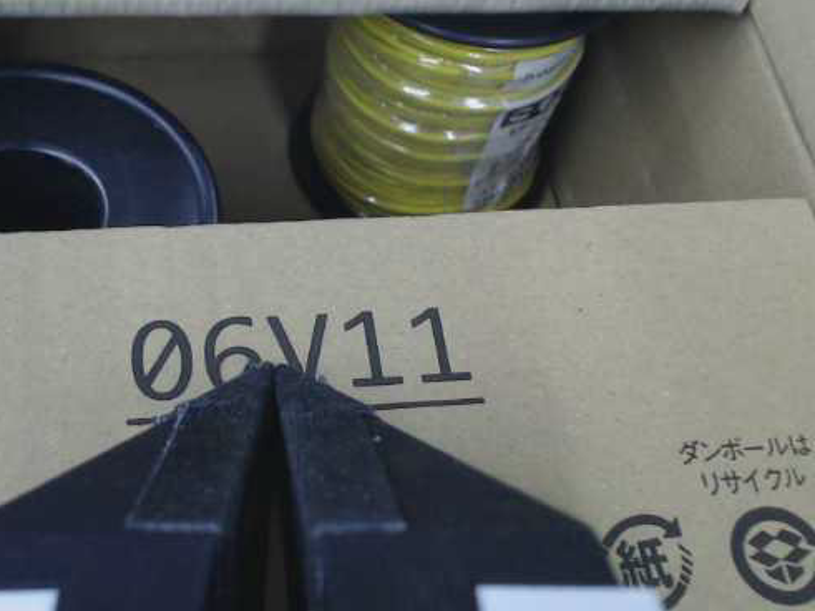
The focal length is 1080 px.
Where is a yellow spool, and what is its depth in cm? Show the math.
Position in the image: (429, 122)
Edge pixels: (315, 109), (539, 133)
Size in the image = √((539 - 315)² + (133 - 109)²) = 225 px
True size ≈ 6.7 cm
Depth = focal length · true size / size in the image = 1080 · 6.7 / 225 = 32.2 cm
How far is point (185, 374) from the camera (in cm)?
16.9
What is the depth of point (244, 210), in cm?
33.8
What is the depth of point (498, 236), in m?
0.185
